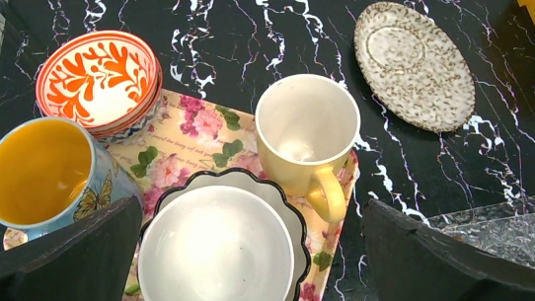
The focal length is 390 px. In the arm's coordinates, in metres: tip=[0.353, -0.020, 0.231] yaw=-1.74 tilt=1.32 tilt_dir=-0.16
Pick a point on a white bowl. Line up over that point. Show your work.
White bowl: pixel (216, 256)
Going straight down, the gripper lands at: (262, 280)
Offset right in the picture ≈ -0.040 m
Offset up in the picture ≈ 0.023 m
Picture right, in the arm's axes = (cos(yaw), sin(yaw)) = (cos(-1.74), sin(-1.74)) = (-0.168, -0.986)
Picture up, in the arm's axes = (-sin(yaw), cos(yaw)) = (0.986, -0.168)
Move = offset right × picture right + offset up × picture up = -0.040 × (-0.168, -0.986) + 0.023 × (0.986, -0.168) = (0.029, 0.036) m
Target = tip + move = (0.353, -0.020) + (0.029, 0.036) = (0.382, 0.016) m
Length of the move = √(0.029² + 0.036²) = 0.046 m
Already lined up (within 0.02 m)? 0.046 ≥ 0.02, so no
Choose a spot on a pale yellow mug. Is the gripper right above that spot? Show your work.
Pale yellow mug: pixel (306, 114)
Going straight down, the gripper lands at: (262, 280)
Offset right in the picture ≈ 0.040 m
Offset up in the picture ≈ 0.139 m
Picture right, in the arm's axes = (cos(yaw), sin(yaw)) = (cos(-1.74), sin(-1.74)) = (-0.168, -0.986)
Picture up, in the arm's axes = (-sin(yaw), cos(yaw)) = (0.986, -0.168)
Move = offset right × picture right + offset up × picture up = 0.040 × (-0.168, -0.986) + 0.139 × (0.986, -0.168) = (0.130, -0.063) m
Target = tip + move = (0.353, -0.020) + (0.130, -0.063) = (0.483, -0.083) m
Length of the move = √(0.130² + (-0.063)²) = 0.144 m
Lined up (within 0.02 m)? 0.144 ≥ 0.02, so no
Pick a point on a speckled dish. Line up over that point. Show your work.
Speckled dish: pixel (414, 66)
Going straight down, the gripper lands at: (262, 280)
Offset right in the picture ≈ 0.170 m
Offset up in the picture ≈ 0.235 m
Picture right, in the arm's axes = (cos(yaw), sin(yaw)) = (cos(-1.74), sin(-1.74)) = (-0.168, -0.986)
Picture up, in the arm's axes = (-sin(yaw), cos(yaw)) = (0.986, -0.168)
Move = offset right × picture right + offset up × picture up = 0.170 × (-0.168, -0.986) + 0.235 × (0.986, -0.168) = (0.203, -0.207) m
Target = tip + move = (0.353, -0.020) + (0.203, -0.207) = (0.556, -0.227) m
Length of the move = √(0.203² + (-0.207)²) = 0.290 m
Already lined up (within 0.02 m)? 0.290 ≥ 0.02, so no
